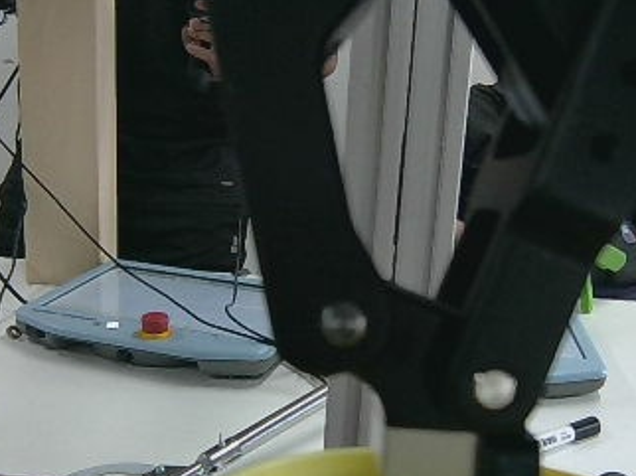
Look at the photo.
Is the separation between the surface at (293, 397) and the camera under 1.6 m?
(A) Yes
(B) No
Answer: (A) Yes
Between the surface at (151, 64) and the surface at (544, 261), which is at greater depth?
(A) the surface at (151, 64)
(B) the surface at (544, 261)
Answer: (A) the surface at (151, 64)
Distance of the surface at (538, 338) from the lens?
(A) 0.040 m
(B) 0.057 m
(C) 0.083 m
(D) 0.119 m
Answer: (D) 0.119 m
What is the range offset of the surface at (95, 451) behind the surface at (538, 309)?
(A) 2.894 m
(B) 0.336 m
(C) 0.689 m
(D) 1.412 m
Answer: (C) 0.689 m
